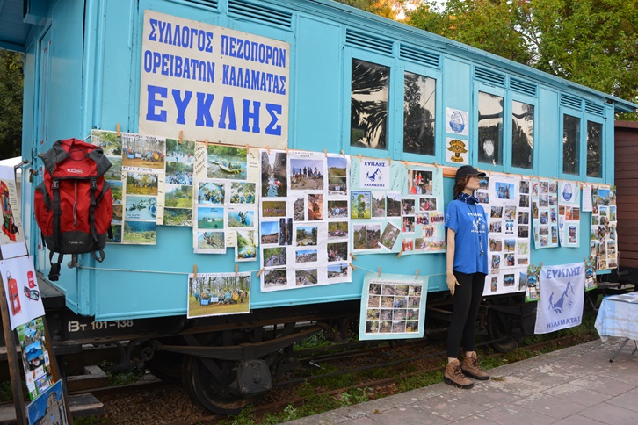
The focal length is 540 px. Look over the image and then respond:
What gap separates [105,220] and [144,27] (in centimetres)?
144

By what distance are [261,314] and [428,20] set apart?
10.9 m

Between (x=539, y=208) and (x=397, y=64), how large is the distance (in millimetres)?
2940

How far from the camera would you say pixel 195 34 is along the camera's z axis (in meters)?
4.04

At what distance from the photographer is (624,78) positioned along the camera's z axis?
1239cm

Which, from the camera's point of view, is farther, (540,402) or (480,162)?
(480,162)

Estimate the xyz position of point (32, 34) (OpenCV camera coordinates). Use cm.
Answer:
(-314, -195, 586)

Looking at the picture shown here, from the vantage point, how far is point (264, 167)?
14.2 ft

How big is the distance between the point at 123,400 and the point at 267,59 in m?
3.40

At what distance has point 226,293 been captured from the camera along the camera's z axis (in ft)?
13.6

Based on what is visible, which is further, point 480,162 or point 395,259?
point 480,162

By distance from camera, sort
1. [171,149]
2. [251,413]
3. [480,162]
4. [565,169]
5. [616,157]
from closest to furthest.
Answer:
[171,149], [251,413], [480,162], [565,169], [616,157]

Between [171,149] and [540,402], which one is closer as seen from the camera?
[171,149]

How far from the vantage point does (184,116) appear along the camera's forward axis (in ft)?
13.0

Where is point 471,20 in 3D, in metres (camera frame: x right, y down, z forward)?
(3.80, -4.79, 13.41)

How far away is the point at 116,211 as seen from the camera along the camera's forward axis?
3635 millimetres

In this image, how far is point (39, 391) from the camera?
3.20 meters

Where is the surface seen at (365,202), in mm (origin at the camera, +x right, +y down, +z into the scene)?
(432, -94, 5012)

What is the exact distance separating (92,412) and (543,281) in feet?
18.5

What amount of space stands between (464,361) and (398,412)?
1.56 metres

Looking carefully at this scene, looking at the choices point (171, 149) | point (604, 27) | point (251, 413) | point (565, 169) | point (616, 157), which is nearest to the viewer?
point (171, 149)

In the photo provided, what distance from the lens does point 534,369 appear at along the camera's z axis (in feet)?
20.5

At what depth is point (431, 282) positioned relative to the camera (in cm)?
571
